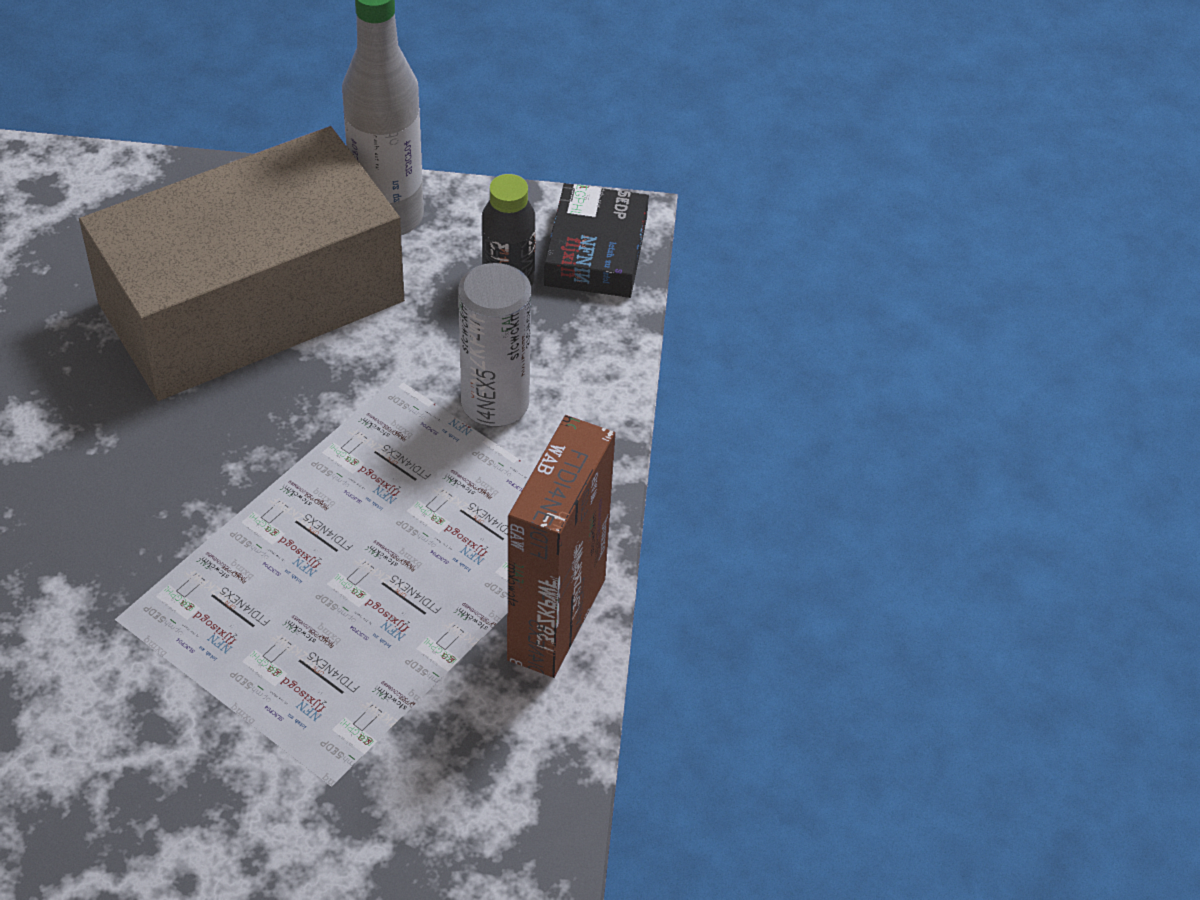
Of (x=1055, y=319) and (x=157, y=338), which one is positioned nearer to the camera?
(x=157, y=338)

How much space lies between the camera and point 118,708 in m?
1.404

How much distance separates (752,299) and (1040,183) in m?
0.504

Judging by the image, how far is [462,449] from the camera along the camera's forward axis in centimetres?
155.7

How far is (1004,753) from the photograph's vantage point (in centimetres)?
240.7

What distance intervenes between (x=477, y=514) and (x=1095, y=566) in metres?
1.288

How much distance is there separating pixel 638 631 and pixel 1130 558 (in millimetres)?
641

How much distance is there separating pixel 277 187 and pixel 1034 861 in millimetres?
1243

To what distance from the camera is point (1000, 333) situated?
2825 millimetres

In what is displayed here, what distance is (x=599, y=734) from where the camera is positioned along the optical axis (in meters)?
1.405

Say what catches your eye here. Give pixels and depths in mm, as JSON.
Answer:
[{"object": "box", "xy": [596, 240], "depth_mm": 1662}]

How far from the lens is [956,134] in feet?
10.089

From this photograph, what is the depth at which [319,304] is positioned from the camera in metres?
1.596

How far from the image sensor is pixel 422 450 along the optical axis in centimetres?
155.5

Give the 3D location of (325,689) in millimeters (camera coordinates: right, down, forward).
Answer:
(-191, 167, 1419)

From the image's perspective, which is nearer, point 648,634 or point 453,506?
point 453,506

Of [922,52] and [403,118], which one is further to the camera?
[922,52]

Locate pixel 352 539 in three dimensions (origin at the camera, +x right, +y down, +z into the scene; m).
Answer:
(-0.182, 0.066, 1.500)
